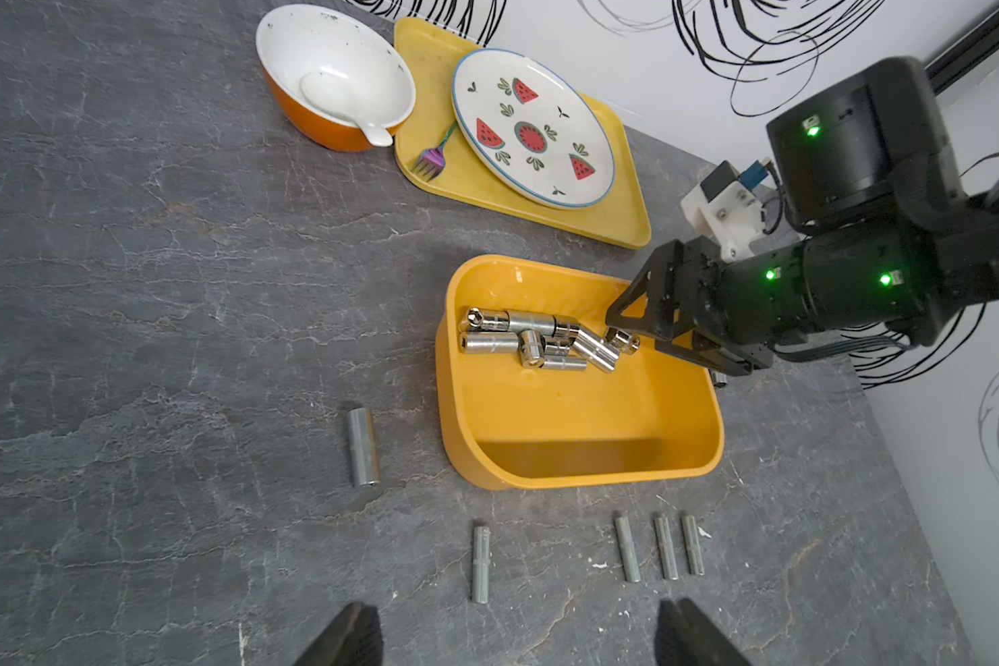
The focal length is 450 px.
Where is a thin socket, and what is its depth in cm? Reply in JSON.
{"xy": [366, 472], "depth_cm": 29.1}
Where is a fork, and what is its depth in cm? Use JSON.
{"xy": [429, 165], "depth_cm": 42.5}
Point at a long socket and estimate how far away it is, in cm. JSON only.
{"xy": [478, 531], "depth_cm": 31.4}
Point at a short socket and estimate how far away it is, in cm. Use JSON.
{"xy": [474, 343], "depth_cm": 36.2}
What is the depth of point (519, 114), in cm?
51.5
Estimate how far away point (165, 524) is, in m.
0.244
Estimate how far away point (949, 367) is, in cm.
63.4
